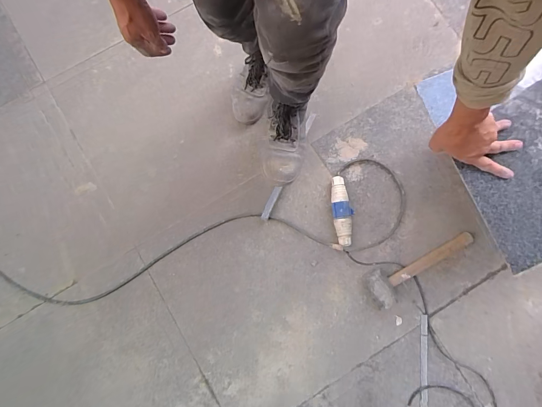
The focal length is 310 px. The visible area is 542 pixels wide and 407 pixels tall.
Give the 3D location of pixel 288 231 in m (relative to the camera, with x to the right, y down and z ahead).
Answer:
(0.051, 0.084, 0.911)

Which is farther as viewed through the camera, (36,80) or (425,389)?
(36,80)

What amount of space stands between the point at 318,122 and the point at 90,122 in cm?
70.8

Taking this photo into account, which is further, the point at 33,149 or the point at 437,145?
the point at 33,149

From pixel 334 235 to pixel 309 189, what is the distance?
15.4 centimetres

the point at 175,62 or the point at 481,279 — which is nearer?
the point at 481,279

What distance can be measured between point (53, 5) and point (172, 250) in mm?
914

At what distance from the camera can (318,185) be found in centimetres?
93.5

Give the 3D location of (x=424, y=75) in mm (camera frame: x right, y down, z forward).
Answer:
(495, -413, 996)

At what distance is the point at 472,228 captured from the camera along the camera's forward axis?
0.929m

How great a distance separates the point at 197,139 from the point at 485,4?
80.2cm

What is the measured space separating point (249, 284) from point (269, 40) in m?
0.664

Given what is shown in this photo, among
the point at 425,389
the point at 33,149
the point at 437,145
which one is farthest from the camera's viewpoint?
the point at 33,149

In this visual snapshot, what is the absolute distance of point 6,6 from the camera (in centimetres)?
101.3

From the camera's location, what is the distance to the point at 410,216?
36.46 inches

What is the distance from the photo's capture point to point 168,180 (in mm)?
937

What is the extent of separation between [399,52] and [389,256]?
2.176 ft

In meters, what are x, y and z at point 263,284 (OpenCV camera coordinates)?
(-0.021, 0.231, 0.885)

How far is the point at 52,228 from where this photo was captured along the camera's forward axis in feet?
3.052

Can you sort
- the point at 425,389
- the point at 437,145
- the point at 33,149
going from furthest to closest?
1. the point at 33,149
2. the point at 425,389
3. the point at 437,145

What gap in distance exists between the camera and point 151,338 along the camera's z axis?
0.869m

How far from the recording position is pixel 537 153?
58.6cm

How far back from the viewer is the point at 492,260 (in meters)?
0.899
